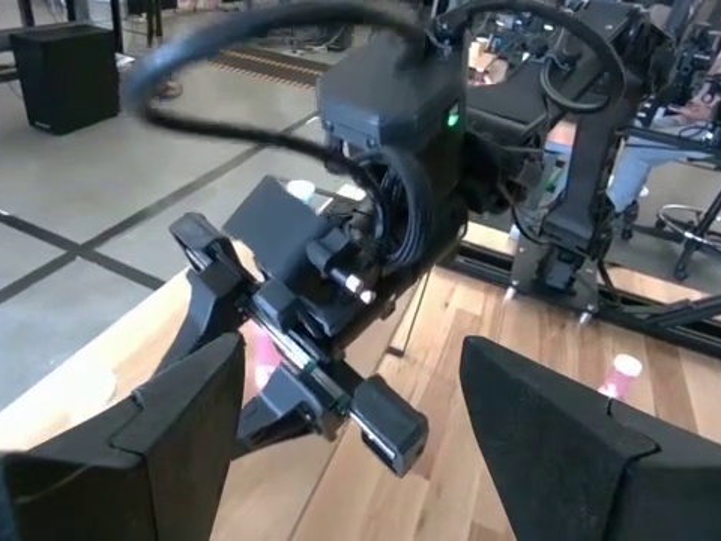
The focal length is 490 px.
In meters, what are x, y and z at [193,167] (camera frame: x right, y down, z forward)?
(-1.014, -0.622, 2.867)

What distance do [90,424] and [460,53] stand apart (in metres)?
0.223

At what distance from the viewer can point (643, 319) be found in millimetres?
720

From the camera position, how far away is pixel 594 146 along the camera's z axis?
1.975ft

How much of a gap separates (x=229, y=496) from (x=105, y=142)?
10.256 feet

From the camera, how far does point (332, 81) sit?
8.67 inches

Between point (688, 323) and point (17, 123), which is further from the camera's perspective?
point (17, 123)

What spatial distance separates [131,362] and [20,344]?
157.2 cm

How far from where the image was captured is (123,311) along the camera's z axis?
5.755 ft

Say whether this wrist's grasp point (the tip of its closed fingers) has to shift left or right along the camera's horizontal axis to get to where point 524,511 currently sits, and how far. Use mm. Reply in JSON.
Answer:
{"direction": "right", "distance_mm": 27}

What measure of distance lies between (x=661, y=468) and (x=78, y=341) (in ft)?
6.092

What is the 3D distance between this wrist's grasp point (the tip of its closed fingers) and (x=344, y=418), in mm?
164

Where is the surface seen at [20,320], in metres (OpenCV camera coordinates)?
(-1.217, 0.180, 1.630)

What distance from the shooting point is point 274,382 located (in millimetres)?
260

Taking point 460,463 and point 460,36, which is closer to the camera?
point 460,36

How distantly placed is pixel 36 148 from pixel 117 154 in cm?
46.1

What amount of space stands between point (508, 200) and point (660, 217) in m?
3.013

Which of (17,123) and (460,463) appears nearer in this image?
(460,463)

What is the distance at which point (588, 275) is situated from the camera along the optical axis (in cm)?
75.2

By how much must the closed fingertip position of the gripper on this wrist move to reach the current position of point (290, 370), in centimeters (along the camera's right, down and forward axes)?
(-3.8, 3.3, 14.8)

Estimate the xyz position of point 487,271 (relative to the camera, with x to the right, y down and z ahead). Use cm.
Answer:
(19.4, 0.1, 77.3)

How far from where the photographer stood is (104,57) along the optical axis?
301.7 cm

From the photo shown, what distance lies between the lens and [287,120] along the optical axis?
3632 millimetres

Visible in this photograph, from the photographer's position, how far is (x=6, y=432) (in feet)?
0.909

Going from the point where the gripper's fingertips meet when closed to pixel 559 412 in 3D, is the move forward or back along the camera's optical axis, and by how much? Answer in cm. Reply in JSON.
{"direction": "back", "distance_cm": 3.5}

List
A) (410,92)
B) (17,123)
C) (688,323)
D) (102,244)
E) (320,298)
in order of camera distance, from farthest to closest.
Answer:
(17,123) > (102,244) > (688,323) > (320,298) > (410,92)

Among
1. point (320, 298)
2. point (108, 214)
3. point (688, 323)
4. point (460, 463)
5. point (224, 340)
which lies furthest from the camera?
point (108, 214)
